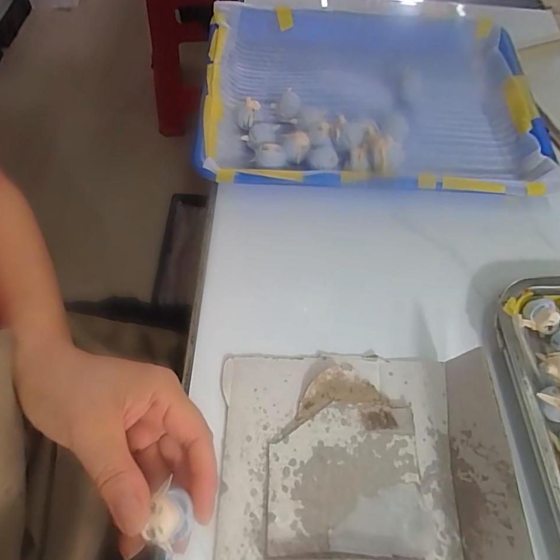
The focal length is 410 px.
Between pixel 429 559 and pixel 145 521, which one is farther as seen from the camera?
pixel 429 559

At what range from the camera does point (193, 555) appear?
0.253m

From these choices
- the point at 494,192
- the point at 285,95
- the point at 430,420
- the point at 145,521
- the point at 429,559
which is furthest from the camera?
the point at 285,95

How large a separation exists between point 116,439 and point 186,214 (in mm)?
1060

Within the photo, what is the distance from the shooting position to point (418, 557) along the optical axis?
0.252 metres

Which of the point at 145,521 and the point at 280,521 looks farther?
the point at 280,521

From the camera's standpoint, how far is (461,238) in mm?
367

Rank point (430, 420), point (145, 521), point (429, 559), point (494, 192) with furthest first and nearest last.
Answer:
point (494, 192)
point (430, 420)
point (429, 559)
point (145, 521)

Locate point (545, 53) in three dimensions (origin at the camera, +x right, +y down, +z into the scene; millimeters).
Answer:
(306, -261, 481)

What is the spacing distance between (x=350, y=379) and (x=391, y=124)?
0.243m

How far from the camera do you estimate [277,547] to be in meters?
0.252

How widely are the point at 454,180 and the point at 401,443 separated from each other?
0.229 m

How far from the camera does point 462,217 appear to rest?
14.62 inches

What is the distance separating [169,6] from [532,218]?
149.4cm

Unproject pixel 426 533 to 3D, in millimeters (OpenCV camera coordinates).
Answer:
(91, 159, 259)

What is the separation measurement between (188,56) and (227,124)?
1291mm

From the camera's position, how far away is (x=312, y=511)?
26.4cm

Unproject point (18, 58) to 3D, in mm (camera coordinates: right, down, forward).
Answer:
(-1117, -947, 1746)

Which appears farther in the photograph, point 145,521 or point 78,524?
point 78,524

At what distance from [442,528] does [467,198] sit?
262 millimetres

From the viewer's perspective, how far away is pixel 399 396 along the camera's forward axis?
0.303 m

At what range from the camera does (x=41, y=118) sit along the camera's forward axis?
176.3cm

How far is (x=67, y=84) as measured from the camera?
188.7 centimetres
